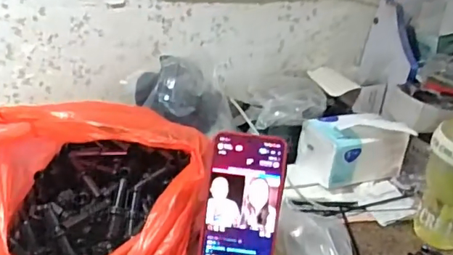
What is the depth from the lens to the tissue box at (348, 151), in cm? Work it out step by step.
Edges: (297, 149), (416, 135)
Actual size across the view ~ 18.9 cm
Size in the image = sqrt((416 - 297)**2 + (149 - 135)**2) = 120 px
Focal length ~ 500 px
Depth = focal length * actual size / size in the image = 500 * 18.9 / 120 = 78.8 cm
